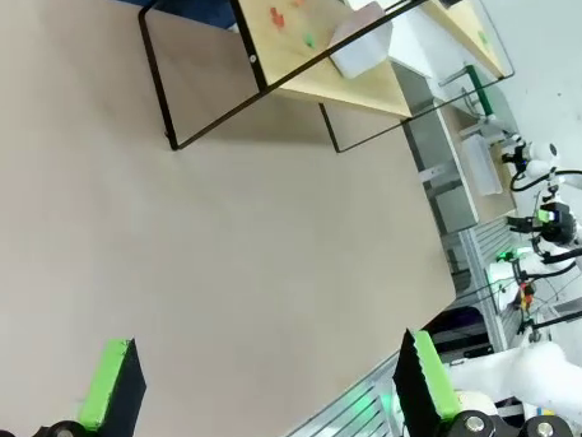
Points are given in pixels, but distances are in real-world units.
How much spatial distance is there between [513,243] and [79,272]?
8.908ft

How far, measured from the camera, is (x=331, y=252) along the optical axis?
0.75m

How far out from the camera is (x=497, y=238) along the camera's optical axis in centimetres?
233.4

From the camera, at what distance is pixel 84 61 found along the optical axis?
0.48 meters

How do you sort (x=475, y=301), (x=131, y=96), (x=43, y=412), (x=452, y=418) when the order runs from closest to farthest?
(x=452, y=418), (x=43, y=412), (x=131, y=96), (x=475, y=301)

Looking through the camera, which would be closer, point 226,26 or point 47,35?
point 47,35

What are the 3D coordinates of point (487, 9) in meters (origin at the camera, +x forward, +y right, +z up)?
(3.293, 1.637, 1.699)

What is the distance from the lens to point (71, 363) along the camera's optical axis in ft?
1.21

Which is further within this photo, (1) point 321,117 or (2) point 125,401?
(1) point 321,117

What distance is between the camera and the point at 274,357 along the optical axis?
1.883 ft

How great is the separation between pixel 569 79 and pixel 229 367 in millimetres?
3698

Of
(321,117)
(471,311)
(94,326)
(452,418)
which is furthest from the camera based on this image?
(471,311)

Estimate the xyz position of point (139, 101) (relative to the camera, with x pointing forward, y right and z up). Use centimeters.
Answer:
(52.6, -18.2, 14.3)

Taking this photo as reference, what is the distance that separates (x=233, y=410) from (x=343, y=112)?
0.66 m

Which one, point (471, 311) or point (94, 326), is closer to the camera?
point (94, 326)

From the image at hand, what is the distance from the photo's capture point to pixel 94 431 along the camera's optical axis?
9.3cm

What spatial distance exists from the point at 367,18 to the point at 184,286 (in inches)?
16.29

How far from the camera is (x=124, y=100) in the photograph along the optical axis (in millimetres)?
509

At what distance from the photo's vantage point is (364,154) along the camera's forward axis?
961 mm

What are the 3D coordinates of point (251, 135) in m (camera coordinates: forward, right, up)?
(0.678, -0.058, 0.124)

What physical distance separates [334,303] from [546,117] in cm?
338.2

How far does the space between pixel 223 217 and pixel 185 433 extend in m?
0.27

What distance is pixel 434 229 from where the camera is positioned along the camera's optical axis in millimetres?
1149
